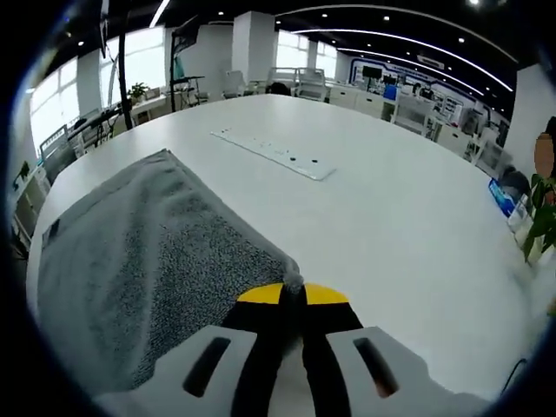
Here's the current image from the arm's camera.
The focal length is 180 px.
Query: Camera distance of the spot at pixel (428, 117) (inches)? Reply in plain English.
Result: Relative to the camera, the spot at pixel (428, 117) sits at a depth of 61.6 inches.
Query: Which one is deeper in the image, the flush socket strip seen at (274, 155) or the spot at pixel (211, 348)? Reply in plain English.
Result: Ranking the spot at pixel (211, 348) and the flush socket strip seen at (274, 155) by depth, the farther comes out as the flush socket strip seen at (274, 155).
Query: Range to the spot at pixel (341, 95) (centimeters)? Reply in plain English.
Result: Looking through the camera, the spot at pixel (341, 95) is about 217.7 centimeters away.
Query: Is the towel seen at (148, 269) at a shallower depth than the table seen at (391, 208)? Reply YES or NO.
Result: YES
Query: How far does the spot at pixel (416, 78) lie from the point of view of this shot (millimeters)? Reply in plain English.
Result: Looking through the camera, the spot at pixel (416, 78) is about 3935 millimeters away.
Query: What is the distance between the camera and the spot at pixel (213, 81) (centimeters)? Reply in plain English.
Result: The camera is separated from the spot at pixel (213, 81) by 379.9 centimeters.
